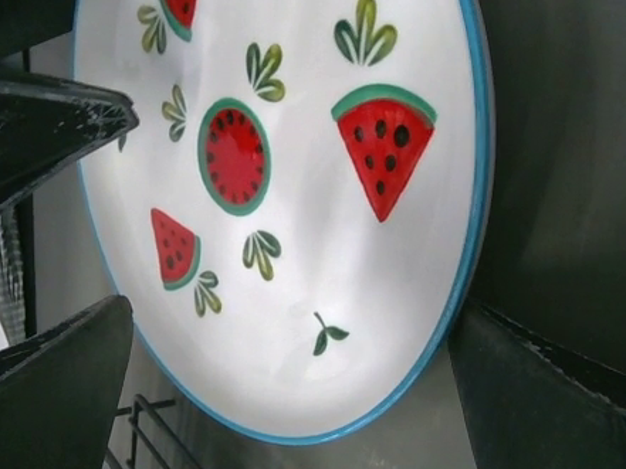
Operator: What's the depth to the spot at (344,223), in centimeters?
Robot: 16.6 centimeters.
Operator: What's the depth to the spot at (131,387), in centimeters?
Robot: 31.4 centimeters.
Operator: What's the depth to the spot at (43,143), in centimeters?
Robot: 18.4 centimeters.
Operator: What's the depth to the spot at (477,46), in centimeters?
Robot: 11.6 centimeters.
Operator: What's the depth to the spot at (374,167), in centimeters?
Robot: 15.4 centimeters.
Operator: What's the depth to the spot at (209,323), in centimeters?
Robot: 22.7 centimeters.
